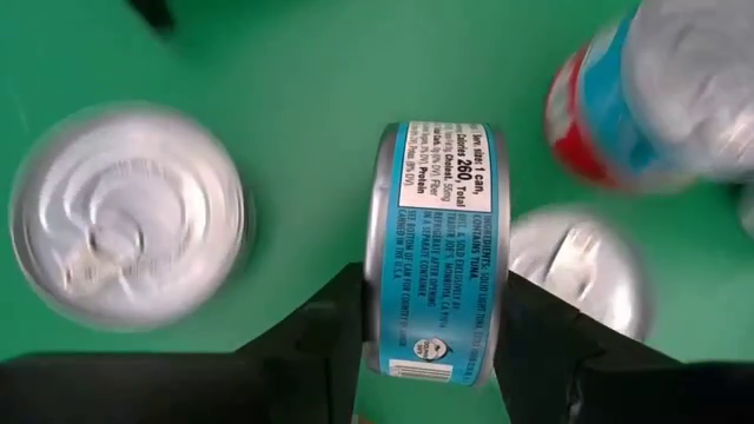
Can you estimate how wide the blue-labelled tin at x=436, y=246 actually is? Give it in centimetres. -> 3.3 centimetres
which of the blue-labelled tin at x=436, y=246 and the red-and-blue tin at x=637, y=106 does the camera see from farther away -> the red-and-blue tin
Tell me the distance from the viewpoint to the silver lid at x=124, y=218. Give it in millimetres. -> 153 millimetres
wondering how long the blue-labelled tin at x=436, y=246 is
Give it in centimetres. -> 7.0 centimetres
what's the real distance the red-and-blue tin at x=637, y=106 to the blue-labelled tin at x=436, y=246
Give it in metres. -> 0.116 metres
